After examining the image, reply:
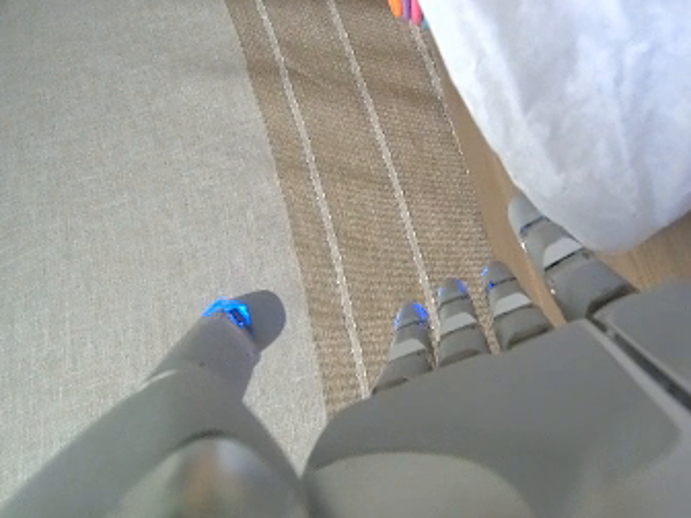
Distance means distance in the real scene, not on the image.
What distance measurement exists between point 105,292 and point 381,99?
1.506 feet

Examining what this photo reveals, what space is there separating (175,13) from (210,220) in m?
0.353

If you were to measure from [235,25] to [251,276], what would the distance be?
1.279 ft

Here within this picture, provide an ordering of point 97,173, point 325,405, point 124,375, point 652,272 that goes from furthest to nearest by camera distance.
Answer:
point 97,173, point 124,375, point 325,405, point 652,272

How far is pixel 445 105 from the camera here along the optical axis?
656mm

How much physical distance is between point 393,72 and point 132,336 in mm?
498

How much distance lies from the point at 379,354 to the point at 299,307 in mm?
124

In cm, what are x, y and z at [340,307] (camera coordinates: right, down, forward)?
(-0.1, 5.8, 62.3)

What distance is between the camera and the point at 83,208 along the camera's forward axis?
29.94 inches

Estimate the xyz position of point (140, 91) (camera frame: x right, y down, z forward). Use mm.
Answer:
(-310, -243, 794)

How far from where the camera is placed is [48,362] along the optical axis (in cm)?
70.4

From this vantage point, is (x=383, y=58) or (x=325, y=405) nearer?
(x=325, y=405)

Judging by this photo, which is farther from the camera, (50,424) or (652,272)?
(50,424)

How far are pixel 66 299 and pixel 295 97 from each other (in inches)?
16.10

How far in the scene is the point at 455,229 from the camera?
608mm

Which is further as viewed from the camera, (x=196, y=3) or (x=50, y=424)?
(x=196, y=3)

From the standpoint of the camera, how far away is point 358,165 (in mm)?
668

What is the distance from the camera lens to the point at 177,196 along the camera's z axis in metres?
0.727

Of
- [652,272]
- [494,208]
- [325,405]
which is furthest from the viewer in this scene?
[325,405]

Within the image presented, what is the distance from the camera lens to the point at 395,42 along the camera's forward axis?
0.703 m

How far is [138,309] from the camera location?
0.694 metres

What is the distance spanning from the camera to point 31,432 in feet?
2.238

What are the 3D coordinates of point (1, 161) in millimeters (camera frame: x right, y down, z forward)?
(-512, -139, 819)
